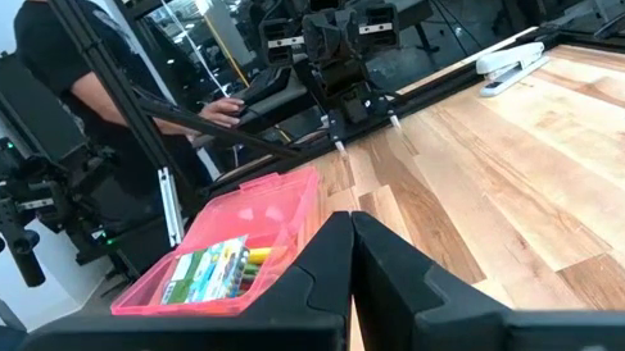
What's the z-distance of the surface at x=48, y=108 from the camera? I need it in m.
~2.82 metres.
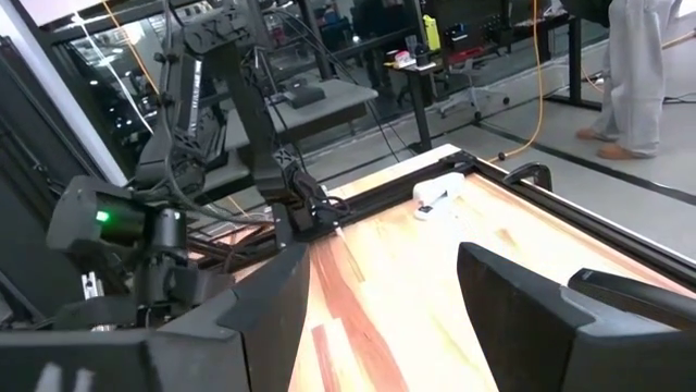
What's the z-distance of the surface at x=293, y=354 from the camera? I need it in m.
~0.09 metres.
